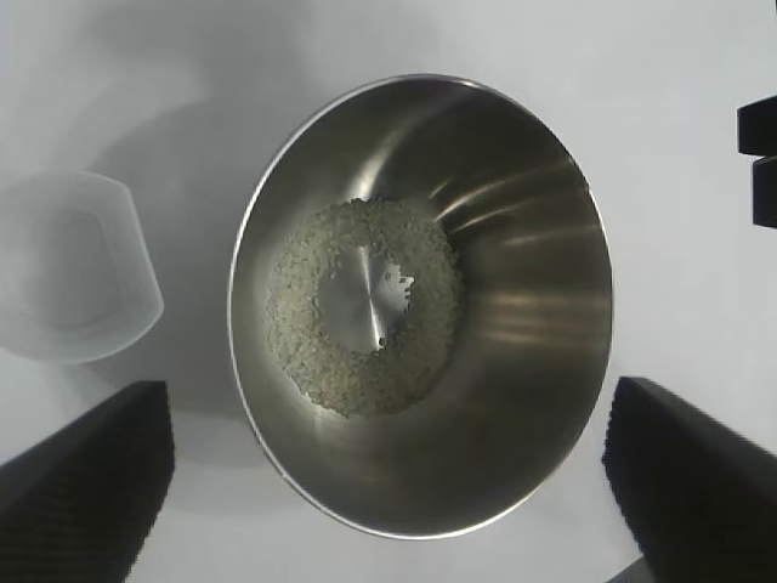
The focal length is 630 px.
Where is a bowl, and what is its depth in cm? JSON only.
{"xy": [441, 145], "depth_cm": 33.8}
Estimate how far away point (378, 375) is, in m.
0.38
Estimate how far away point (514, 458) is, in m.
0.33
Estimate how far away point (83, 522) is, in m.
0.09
